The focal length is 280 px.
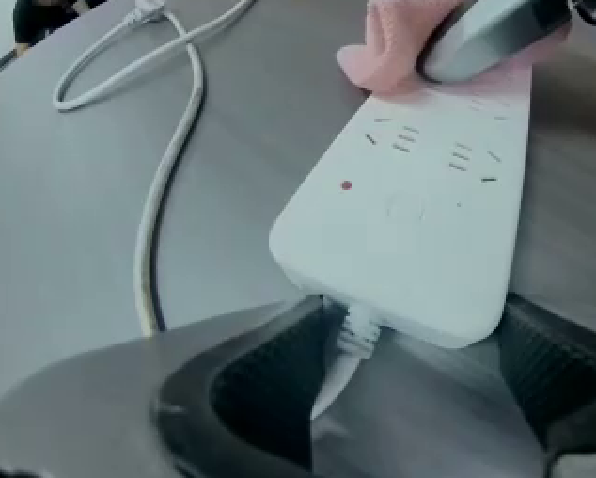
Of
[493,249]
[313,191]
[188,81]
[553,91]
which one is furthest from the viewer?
[188,81]

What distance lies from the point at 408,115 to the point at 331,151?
0.138ft

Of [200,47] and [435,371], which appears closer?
[435,371]

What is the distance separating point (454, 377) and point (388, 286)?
0.048 meters

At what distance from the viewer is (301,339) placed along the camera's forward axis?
0.088 meters

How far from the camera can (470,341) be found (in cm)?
8.2

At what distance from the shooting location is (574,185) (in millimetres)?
108

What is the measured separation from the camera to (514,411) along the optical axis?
0.280 feet

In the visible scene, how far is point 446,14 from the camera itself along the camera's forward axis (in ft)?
0.294

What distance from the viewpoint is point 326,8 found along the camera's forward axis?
0.245 meters

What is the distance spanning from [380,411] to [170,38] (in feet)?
1.163

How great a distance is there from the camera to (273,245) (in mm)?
107

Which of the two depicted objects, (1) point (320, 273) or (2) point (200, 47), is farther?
(2) point (200, 47)

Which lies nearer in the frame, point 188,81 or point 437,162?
point 437,162

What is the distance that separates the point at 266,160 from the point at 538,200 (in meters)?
0.154

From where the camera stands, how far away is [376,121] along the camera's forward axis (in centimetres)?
12.0

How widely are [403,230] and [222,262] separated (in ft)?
0.281

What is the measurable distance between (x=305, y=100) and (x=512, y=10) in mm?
138

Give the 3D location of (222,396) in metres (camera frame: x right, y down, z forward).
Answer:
(-0.017, 0.032, 0.061)

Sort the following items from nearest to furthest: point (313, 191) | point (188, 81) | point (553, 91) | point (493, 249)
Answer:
1. point (493, 249)
2. point (313, 191)
3. point (553, 91)
4. point (188, 81)

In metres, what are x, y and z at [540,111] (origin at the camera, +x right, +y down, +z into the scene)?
(0.163, -0.082, 0.133)

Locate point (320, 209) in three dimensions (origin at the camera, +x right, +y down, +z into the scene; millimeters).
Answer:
(8, -11, 108)

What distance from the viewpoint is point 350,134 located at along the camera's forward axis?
120mm
